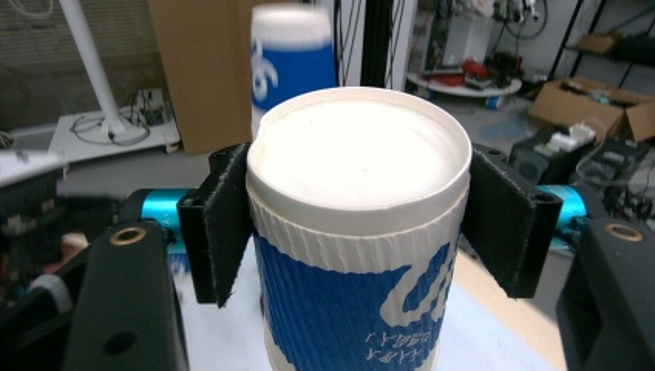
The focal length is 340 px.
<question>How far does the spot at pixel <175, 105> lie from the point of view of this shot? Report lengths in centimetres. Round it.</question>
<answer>The distance from the camera to the spot at pixel <175, 105> is 180 centimetres.</answer>
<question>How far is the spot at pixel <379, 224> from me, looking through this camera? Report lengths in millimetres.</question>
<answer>The spot at pixel <379, 224> appears at a camera distance of 75 millimetres.</answer>
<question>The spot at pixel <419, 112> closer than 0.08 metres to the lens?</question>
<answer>no</answer>
